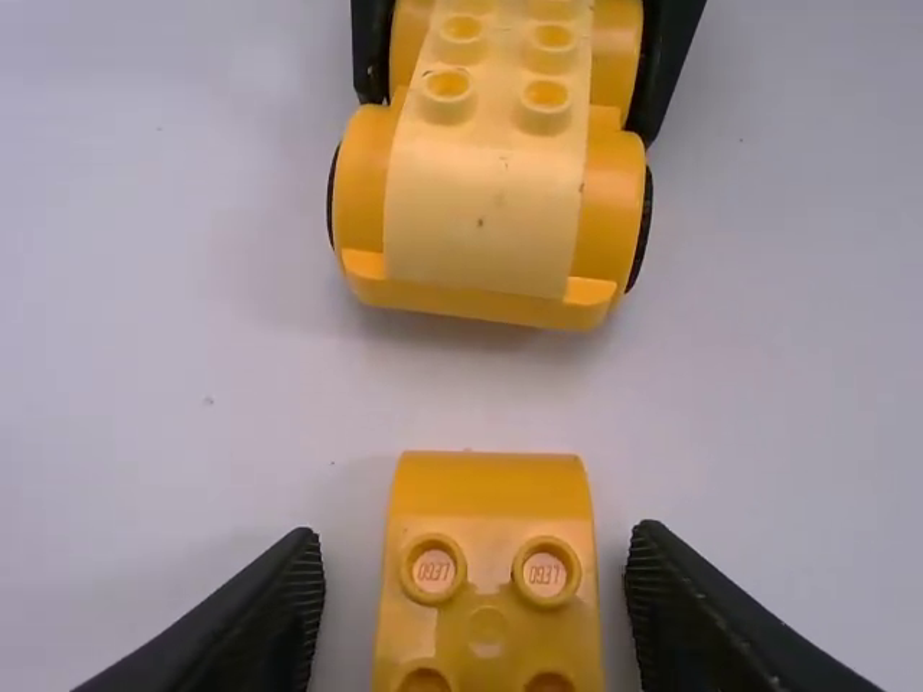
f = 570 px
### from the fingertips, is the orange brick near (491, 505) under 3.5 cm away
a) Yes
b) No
a)

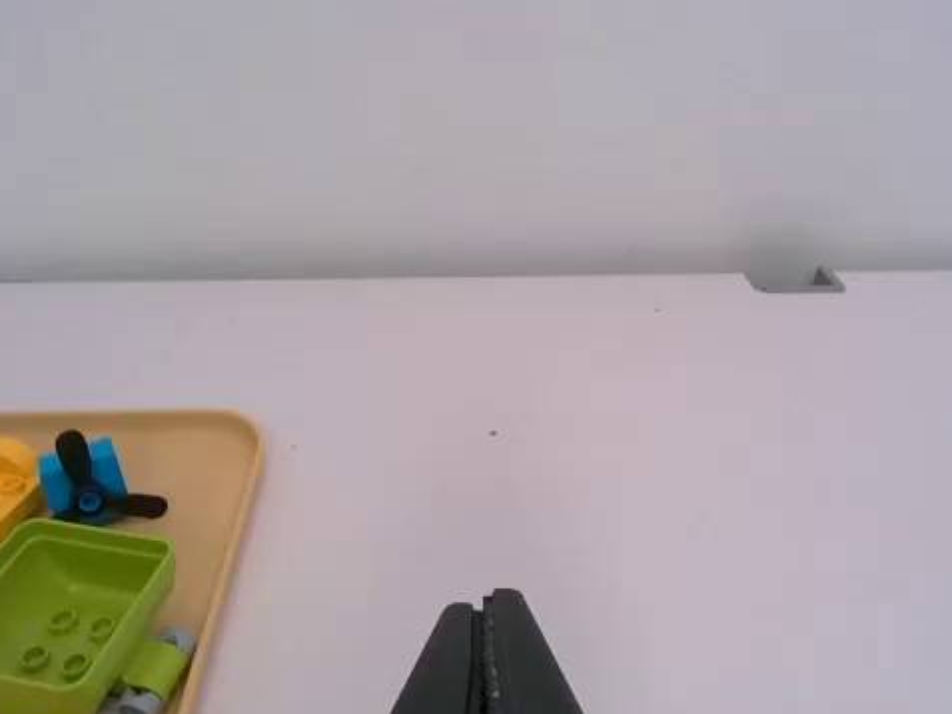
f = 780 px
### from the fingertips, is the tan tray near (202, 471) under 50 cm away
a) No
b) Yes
b)

